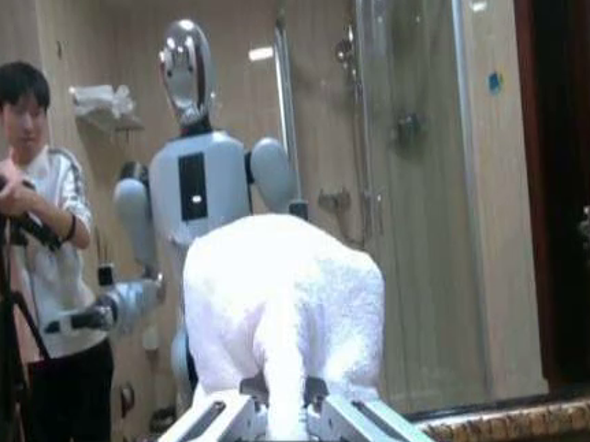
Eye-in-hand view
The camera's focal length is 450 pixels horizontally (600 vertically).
At what distance from the camera does the spot at column 464, row 112 appear?
=> Roughly 6.9 ft from the viewpoint.
At what distance from the camera does the spot at column 152, row 41 appear?
=> Roughly 9.2 ft from the viewpoint.
At what distance from the camera does the spot at column 43, row 44 appear?
=> Roughly 6.2 ft from the viewpoint.
At what distance from the camera does the spot at column 75, row 103 appear?
=> Roughly 6.5 ft from the viewpoint.
At what distance from the camera does the spot at column 247, row 37 appear?
=> Roughly 9.0 ft from the viewpoint.
At what distance from the camera does the spot at column 442, row 196 appear?
=> Roughly 7.7 ft from the viewpoint.
Checking: how far is the spot at column 501, row 303 from my camera right now?
=> The camera is 6.2 ft from the spot at column 501, row 303.
how far the spot at column 442, row 196 from the spot at column 501, row 303
=> Somewhere around 1.9 ft.
